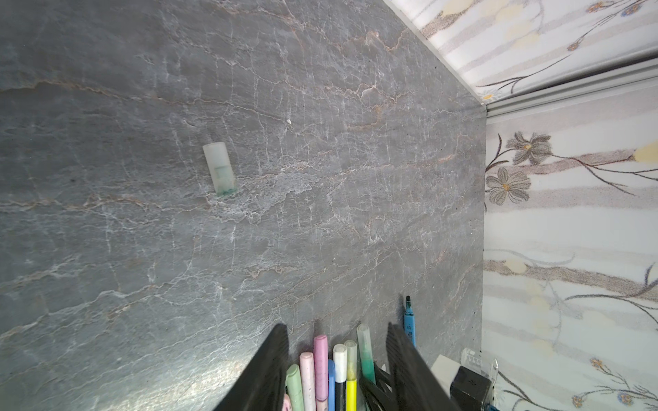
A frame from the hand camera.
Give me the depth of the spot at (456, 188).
about 18.9in

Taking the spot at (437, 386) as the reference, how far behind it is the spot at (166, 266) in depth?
about 3.5in

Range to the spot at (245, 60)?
about 7.5in

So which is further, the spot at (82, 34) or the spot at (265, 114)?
the spot at (265, 114)

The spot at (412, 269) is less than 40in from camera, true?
yes

